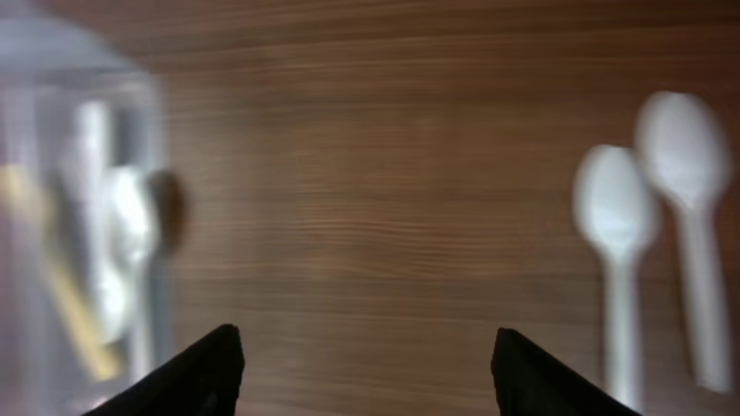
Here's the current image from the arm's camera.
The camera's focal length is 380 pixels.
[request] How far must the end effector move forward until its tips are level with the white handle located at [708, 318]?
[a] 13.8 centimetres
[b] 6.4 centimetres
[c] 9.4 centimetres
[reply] [c]
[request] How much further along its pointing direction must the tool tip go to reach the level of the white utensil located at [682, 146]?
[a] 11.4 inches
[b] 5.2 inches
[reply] [b]
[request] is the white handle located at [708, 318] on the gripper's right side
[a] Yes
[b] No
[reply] [a]
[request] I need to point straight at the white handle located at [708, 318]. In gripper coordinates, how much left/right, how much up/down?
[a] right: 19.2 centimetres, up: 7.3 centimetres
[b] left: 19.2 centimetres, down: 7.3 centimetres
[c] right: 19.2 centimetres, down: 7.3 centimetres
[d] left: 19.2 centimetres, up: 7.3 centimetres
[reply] [c]
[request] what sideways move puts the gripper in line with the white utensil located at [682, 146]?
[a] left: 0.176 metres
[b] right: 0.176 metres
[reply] [b]
